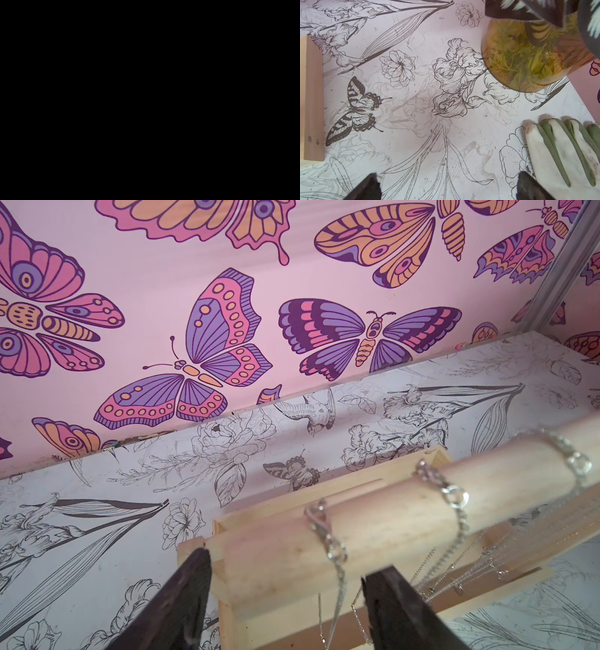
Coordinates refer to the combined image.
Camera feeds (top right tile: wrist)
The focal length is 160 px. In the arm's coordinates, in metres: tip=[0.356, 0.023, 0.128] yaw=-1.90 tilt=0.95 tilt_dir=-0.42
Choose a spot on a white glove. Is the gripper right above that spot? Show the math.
White glove: pixel (582, 173)
Spot straight below the gripper: (435, 181)
Offset right in the image ≈ 0.200 m
Offset up in the image ≈ 0.011 m
Image right, in the arm's axes = (cos(yaw), sin(yaw)) = (cos(-1.90), sin(-1.90)) = (-0.323, -0.946)
Image up, in the arm's axes = (-sin(yaw), cos(yaw)) = (0.946, -0.323)
Move = offset right · image right + offset up · image up = 0.200 · (-0.323, -0.946) + 0.011 · (0.946, -0.323) = (-0.054, -0.193) m
Goal = tip + move = (0.356, 0.023) + (-0.054, -0.193) = (0.302, -0.170) m
Length of the move = √((-0.054)² + (-0.193)²) = 0.200 m
Lined up (within 0.02 m)? 0.200 ≥ 0.02, so no
